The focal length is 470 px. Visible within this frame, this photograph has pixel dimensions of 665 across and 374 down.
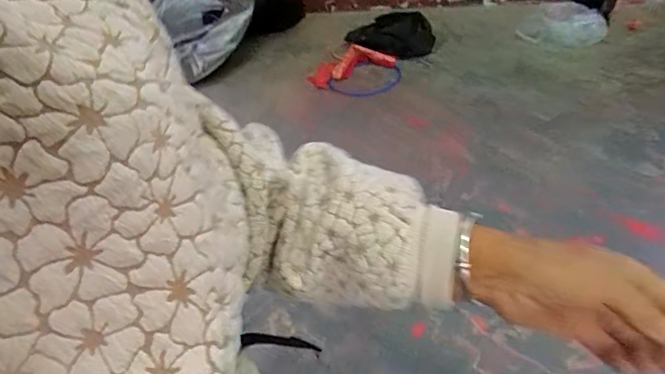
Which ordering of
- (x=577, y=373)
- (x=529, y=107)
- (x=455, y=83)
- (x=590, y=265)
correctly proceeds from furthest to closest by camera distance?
(x=455, y=83) > (x=529, y=107) > (x=577, y=373) > (x=590, y=265)

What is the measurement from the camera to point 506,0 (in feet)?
7.226

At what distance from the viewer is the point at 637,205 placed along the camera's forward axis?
3.472 feet

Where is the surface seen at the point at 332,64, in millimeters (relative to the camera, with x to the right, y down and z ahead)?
(0, -463, 1794)

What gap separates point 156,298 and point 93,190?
0.130 ft

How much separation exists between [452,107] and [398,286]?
4.221 feet

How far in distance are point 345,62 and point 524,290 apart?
1.553 metres

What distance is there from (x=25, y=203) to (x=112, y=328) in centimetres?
4.6

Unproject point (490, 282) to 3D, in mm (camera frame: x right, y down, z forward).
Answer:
(105, 63, 315)

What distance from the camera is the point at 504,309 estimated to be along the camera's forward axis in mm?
319

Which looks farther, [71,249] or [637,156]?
[637,156]

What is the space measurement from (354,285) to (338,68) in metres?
1.501

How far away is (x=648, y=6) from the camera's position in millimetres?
2156

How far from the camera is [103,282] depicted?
0.148 meters

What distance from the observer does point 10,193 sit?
14.3 centimetres

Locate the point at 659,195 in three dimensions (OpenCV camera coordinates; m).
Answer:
(0.726, 0.019, 1.048)

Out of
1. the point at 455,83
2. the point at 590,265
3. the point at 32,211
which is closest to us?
the point at 32,211

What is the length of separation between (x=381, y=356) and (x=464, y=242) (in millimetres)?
507

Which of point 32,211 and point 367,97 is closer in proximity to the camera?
point 32,211

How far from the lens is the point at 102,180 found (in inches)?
5.83

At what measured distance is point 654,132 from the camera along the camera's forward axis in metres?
1.238

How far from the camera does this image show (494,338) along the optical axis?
79.1cm

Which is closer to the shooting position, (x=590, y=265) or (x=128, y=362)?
(x=128, y=362)
